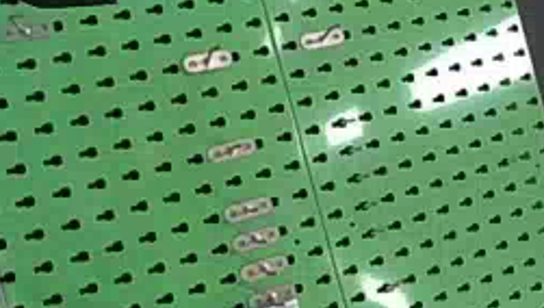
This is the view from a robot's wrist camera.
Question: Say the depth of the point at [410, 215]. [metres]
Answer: I'd estimate 0.818m.

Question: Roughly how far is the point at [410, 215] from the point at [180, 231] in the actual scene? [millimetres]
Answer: Somewhere around 398mm.

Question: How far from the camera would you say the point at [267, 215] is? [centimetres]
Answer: Roughly 78.5cm.

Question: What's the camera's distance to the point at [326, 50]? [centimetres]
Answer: 82.3cm, roughly.

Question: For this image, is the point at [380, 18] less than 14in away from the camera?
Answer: No.

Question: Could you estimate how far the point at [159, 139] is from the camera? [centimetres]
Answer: I'd estimate 79.0cm.

